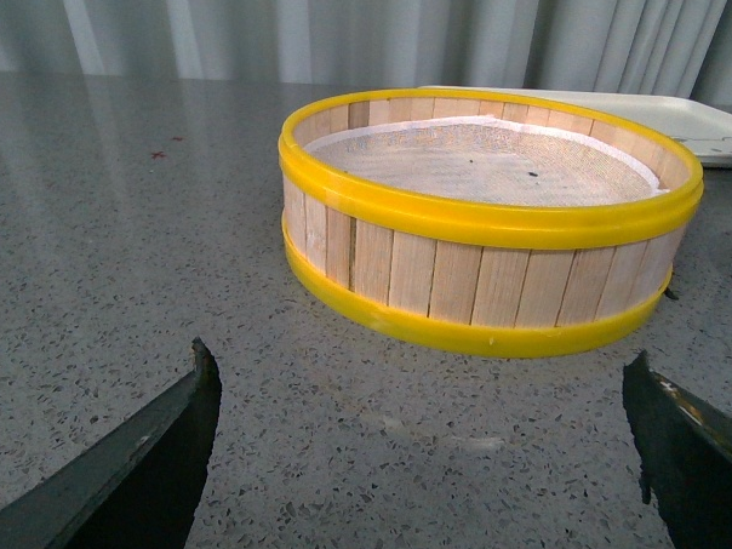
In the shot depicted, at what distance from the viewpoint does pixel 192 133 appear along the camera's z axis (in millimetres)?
463

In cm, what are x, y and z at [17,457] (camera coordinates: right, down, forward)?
(-11.1, 5.8, 15.4)

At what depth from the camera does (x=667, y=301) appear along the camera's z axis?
244 mm

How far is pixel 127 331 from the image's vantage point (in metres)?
0.209

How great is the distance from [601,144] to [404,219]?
205 millimetres

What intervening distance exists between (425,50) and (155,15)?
1.249ft

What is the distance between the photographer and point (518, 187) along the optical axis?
0.295 m

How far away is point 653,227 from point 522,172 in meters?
0.142

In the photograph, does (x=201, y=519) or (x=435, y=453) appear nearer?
(x=201, y=519)

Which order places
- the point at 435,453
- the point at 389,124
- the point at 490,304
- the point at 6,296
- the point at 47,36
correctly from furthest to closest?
the point at 47,36 → the point at 389,124 → the point at 6,296 → the point at 490,304 → the point at 435,453

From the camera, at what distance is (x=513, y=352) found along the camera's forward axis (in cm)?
20.0

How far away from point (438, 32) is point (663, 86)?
1.133 ft

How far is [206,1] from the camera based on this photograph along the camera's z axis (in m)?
0.654

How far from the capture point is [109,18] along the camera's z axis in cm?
66.9

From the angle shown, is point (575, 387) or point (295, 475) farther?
point (575, 387)

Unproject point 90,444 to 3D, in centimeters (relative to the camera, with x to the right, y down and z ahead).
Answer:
(-9.0, 5.6, 15.8)

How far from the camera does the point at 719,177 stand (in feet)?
1.384

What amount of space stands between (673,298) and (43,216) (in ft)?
1.202

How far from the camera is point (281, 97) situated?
629 mm

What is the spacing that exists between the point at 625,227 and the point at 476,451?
0.099 m

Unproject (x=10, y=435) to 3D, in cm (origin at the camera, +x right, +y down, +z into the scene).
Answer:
(-11.8, 5.4, 16.1)

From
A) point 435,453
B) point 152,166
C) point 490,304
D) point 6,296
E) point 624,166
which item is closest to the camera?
point 435,453
